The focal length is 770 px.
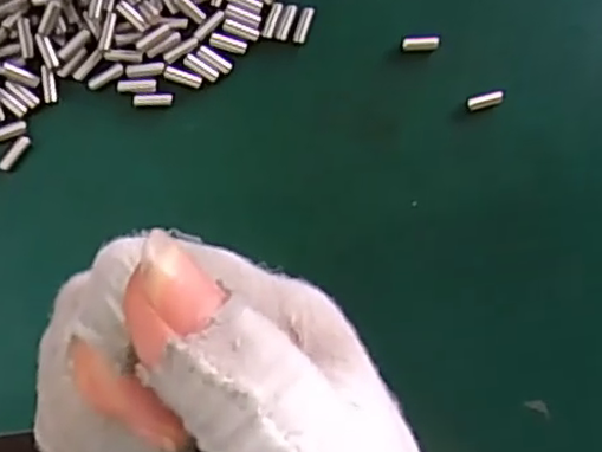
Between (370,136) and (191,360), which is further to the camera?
(370,136)

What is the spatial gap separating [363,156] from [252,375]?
0.157 metres

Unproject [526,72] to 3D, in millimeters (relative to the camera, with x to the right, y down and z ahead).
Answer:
(85, -57, 289)

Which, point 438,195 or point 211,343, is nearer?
point 211,343

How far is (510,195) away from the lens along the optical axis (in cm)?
29.0

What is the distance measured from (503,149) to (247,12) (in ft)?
0.350

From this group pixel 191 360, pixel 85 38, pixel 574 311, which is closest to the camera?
pixel 191 360

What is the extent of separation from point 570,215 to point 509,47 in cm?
6.8

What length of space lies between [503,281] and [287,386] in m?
0.170

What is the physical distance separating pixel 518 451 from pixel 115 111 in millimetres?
192

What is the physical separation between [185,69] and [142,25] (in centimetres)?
2.1

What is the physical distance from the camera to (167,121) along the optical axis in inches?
10.86

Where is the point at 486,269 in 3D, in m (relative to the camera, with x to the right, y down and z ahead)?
(0.070, 0.016, 0.290)

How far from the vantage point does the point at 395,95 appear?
0.933 feet

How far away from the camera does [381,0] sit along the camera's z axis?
0.285 meters

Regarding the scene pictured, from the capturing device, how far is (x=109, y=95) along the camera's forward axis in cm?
27.3

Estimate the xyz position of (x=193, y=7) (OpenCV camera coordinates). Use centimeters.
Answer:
(-3.8, -7.7, 27.4)

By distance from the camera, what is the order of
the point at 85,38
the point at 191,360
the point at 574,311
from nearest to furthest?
the point at 191,360
the point at 85,38
the point at 574,311

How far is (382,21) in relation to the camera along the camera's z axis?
11.22 inches

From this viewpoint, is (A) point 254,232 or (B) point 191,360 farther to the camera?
(A) point 254,232

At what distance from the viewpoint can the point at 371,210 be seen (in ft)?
0.927

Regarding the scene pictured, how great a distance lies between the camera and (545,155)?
29.1 centimetres

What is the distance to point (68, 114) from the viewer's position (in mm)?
272
